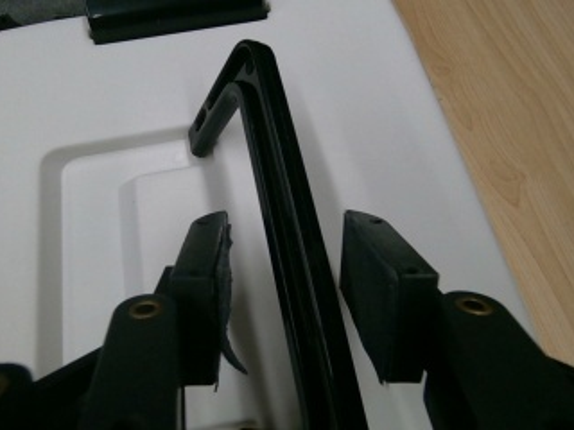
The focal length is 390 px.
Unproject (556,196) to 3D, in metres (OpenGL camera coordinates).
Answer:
(0.194, 0.014, -0.297)

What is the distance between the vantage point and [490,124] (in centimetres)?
31.6

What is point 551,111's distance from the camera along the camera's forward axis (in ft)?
1.059

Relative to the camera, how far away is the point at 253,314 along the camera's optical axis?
14.4 centimetres

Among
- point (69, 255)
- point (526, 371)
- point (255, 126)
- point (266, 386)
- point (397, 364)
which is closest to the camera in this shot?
point (526, 371)

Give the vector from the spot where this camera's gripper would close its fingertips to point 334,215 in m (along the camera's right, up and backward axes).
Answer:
(0.021, 0.006, -0.056)

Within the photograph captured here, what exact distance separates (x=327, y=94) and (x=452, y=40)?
0.215 m

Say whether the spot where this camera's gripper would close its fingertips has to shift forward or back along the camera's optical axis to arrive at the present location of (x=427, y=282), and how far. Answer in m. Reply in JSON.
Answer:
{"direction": "back", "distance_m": 0.042}

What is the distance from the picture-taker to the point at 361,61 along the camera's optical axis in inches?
7.90

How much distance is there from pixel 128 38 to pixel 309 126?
0.366 ft

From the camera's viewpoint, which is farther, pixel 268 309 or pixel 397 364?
pixel 268 309

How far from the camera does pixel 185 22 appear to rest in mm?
204

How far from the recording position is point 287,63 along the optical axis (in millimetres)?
200

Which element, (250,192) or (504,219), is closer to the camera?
(250,192)

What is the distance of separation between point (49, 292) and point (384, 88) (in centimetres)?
18.0

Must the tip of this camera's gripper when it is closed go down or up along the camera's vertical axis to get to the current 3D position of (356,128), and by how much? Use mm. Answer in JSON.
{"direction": "up", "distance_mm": 47}

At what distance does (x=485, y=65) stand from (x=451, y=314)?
0.334 meters

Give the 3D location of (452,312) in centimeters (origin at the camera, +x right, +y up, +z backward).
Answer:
(2.8, -1.6, -6.7)

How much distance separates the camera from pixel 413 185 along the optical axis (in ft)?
0.578

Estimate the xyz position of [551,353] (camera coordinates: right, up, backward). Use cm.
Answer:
(16.5, -8.7, -25.8)

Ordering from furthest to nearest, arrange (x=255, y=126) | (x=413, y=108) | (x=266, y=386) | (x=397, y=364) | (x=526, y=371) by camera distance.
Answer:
(x=413, y=108), (x=266, y=386), (x=255, y=126), (x=397, y=364), (x=526, y=371)

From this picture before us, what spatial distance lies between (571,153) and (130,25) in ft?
1.052

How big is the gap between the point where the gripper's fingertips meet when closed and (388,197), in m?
0.076

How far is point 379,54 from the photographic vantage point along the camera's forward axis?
0.203 meters

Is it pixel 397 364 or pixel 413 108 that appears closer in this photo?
pixel 397 364

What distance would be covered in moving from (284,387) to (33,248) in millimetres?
121

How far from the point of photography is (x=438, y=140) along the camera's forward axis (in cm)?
18.5
